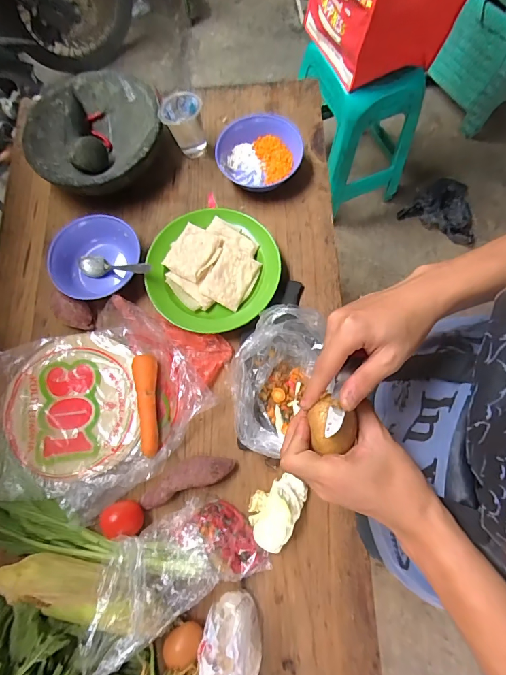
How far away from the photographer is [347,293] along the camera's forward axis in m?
1.657

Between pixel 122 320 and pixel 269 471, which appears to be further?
pixel 122 320

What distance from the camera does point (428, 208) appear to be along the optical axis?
1.667 m

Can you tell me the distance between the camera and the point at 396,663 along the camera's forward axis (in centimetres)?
119.9

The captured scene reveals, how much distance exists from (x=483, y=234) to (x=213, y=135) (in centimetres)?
149.0

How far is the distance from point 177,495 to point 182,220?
445 mm

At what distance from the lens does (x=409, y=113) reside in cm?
126.7

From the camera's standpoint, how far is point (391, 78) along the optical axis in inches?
47.69

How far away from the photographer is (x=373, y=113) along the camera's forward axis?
1247 millimetres

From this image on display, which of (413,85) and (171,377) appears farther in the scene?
(413,85)

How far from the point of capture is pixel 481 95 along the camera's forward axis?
188.0cm

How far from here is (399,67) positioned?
1224 mm

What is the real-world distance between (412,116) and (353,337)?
4.283ft

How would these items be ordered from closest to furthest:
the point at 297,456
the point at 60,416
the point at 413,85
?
the point at 297,456, the point at 60,416, the point at 413,85

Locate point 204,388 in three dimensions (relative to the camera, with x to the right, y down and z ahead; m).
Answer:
(-0.073, 0.077, 0.570)

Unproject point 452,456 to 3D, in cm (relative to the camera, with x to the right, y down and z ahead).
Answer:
(17.1, 10.2, 32.6)

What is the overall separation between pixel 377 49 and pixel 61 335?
3.842 feet

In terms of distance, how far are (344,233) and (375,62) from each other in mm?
665

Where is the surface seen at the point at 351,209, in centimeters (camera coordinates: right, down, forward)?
(46.0, -59.6, 177.6)

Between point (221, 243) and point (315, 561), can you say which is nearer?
point (315, 561)

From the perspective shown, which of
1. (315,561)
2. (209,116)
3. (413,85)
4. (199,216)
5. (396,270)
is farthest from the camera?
(396,270)

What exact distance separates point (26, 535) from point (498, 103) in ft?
8.189

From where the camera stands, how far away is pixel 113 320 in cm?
64.7
